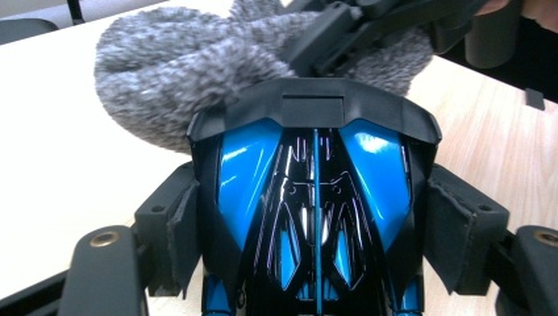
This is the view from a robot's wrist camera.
When you look at this photo, can you tell me which of the two, point (502, 136) or the blue toy car at (316, 198), is positioned farther away from the camera that took it?
point (502, 136)
For this image, is the camera closer to point (86, 38) or not, when compared with point (324, 73)?
no
Work out how far point (69, 229) is from the camera's viewpoint. Give it in mm.
184 millimetres
Looking at this photo, what's the depth of point (238, 291)? Give it in mm.
72 millimetres
I'm trying to figure out if point (182, 245) or point (171, 32) is closer to the camera. Which?
point (182, 245)
